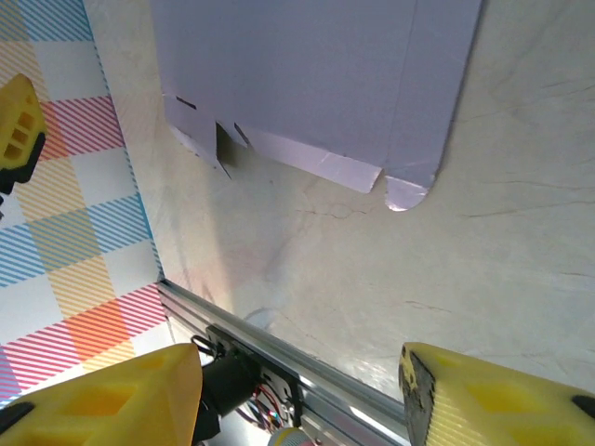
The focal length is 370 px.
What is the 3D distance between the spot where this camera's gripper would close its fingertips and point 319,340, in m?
0.259

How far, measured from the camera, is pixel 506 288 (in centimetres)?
19.1

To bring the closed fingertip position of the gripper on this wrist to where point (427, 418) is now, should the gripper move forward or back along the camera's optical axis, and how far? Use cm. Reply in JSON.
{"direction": "back", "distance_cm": 1.8}

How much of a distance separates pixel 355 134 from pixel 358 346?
171 mm

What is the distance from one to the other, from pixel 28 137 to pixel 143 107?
0.878 ft

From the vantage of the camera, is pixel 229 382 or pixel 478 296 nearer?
pixel 478 296

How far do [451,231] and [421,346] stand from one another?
5.31 inches

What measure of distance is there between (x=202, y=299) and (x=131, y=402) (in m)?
0.499

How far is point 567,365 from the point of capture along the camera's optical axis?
0.180 m

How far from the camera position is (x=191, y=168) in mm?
432

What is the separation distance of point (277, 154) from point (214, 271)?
23.0cm

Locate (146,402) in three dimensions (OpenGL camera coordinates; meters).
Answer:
(-0.026, -0.032, -0.064)

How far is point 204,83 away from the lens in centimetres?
35.1

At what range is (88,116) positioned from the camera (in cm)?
60.6

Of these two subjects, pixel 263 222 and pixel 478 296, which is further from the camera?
pixel 263 222

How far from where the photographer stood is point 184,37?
353 millimetres

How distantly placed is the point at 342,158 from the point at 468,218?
91mm

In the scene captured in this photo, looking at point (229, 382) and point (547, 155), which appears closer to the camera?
point (547, 155)

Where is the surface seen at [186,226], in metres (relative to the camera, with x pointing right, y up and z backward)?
(-0.146, -0.003, -0.501)

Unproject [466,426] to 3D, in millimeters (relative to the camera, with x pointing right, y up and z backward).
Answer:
(28, -33, -59)

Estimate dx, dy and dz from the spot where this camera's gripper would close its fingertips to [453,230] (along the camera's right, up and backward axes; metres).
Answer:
(0.088, 0.031, -0.111)

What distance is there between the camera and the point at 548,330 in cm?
18.2

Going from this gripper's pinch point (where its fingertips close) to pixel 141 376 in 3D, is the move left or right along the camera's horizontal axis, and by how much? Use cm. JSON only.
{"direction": "left", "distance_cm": 3.2}

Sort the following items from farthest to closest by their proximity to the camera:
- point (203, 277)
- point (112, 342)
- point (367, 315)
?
point (112, 342) → point (203, 277) → point (367, 315)

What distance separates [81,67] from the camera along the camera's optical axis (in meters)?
0.593

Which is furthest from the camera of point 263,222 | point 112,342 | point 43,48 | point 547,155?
point 112,342

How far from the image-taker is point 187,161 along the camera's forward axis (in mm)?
435
